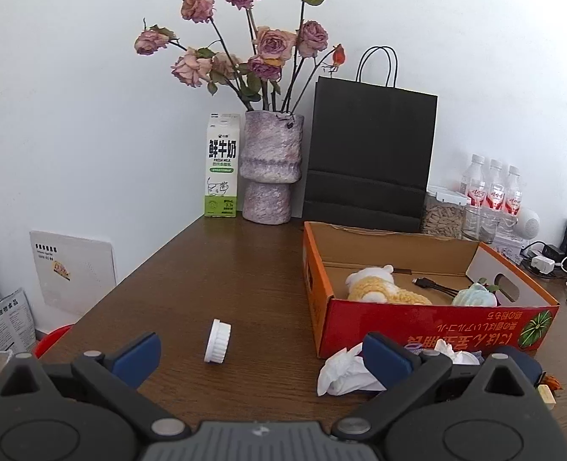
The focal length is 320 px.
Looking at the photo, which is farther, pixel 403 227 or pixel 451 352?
pixel 403 227

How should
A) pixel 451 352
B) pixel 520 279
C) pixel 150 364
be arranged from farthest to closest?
1. pixel 520 279
2. pixel 451 352
3. pixel 150 364

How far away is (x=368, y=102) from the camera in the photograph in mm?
593

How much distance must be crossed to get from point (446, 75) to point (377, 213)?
40.2 cm

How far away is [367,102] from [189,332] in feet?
1.760

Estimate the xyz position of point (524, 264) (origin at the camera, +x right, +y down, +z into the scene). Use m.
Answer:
(0.601, 0.069, 0.615)

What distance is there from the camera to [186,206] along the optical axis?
0.816 m

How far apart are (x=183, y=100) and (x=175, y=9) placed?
273 mm

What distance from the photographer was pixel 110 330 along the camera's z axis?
0.292m

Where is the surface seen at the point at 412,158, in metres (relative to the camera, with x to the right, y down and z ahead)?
(0.263, -0.150, 0.600)

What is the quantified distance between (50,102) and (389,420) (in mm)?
1147

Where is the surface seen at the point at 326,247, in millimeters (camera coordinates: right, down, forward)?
(67, 26, 493)

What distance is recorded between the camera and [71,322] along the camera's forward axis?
1.023 m

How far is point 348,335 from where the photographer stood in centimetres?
27.9

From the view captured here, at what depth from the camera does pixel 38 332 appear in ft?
3.564

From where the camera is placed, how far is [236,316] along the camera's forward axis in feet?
1.149

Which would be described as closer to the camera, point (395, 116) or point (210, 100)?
point (395, 116)

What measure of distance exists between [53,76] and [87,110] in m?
0.218

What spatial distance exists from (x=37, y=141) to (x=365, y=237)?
41.74 inches

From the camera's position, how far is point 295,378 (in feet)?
0.870

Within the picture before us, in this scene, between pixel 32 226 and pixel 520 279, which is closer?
pixel 520 279

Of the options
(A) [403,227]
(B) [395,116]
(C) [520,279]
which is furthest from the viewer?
(A) [403,227]

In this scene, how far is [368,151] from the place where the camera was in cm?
61.6
